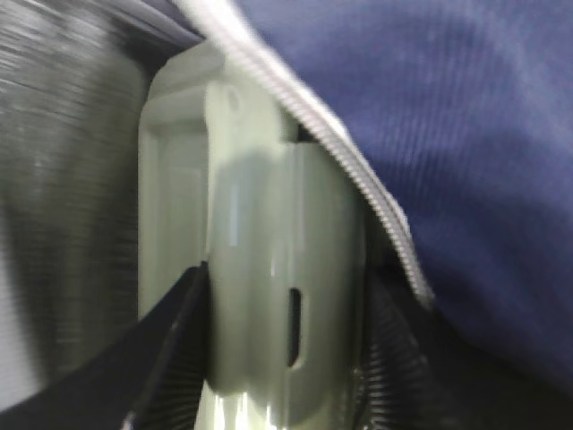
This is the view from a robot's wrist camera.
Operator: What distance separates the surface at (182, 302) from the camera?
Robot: 9.3 cm, roughly.
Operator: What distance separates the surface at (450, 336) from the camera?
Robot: 8.2 cm, roughly.
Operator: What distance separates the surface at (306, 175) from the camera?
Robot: 8.5 cm, roughly.
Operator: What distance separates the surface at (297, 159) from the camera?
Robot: 8.4 cm, roughly.
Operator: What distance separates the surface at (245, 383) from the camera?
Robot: 9.4 cm, roughly.
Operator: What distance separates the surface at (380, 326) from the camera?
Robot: 9.4 cm, roughly.
